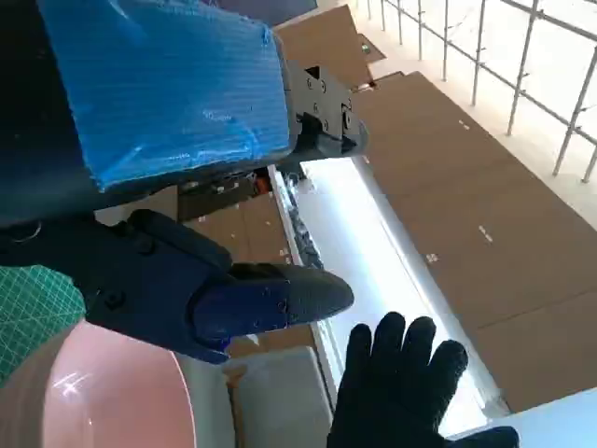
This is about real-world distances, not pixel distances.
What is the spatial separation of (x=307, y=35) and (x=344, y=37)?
0.350 m

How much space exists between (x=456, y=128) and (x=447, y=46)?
133.0cm

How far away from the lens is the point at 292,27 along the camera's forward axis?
3.412 m

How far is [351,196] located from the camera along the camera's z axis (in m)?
2.955

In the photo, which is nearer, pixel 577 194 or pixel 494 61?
pixel 577 194

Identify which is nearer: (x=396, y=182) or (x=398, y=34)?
(x=396, y=182)

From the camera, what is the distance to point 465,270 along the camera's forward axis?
200.2 cm

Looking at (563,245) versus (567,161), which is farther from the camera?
(567,161)

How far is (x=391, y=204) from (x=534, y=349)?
1153mm

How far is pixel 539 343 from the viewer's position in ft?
5.454

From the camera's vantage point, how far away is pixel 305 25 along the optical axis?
134.04 inches

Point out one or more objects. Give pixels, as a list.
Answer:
- glove [401,386]

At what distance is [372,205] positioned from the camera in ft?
9.062

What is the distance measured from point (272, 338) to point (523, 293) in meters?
1.312

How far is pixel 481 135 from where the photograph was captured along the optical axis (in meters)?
2.642

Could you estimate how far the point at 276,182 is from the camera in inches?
114.60

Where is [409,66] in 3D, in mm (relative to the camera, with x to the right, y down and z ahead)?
(1191, -1687, 3847)

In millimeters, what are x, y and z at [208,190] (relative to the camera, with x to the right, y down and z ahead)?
(-750, -299, 3093)
